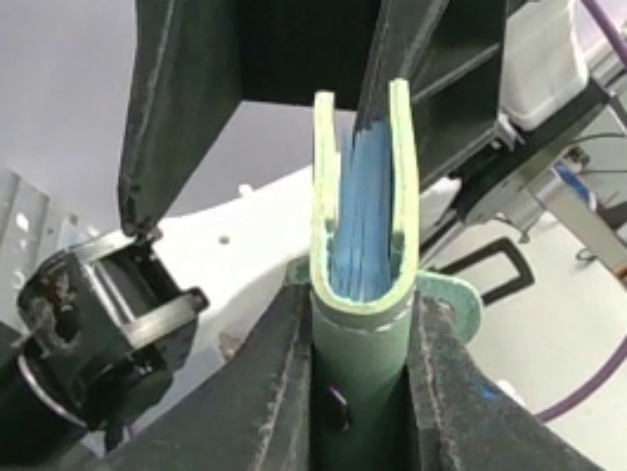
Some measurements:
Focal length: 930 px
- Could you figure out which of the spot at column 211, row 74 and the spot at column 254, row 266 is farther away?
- The spot at column 254, row 266
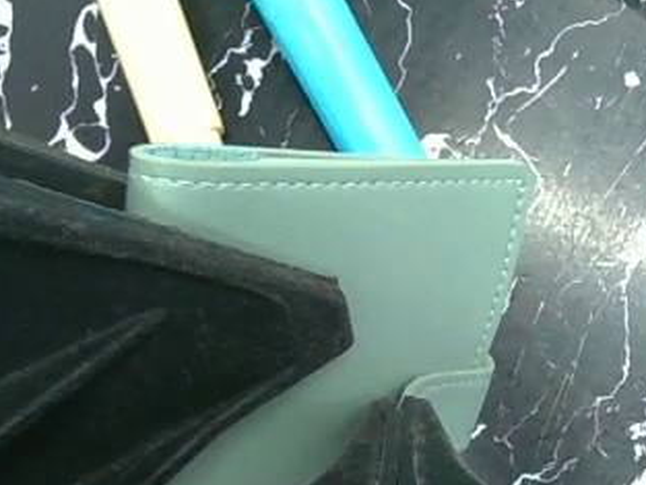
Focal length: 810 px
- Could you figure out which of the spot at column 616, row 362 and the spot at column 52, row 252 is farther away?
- The spot at column 616, row 362
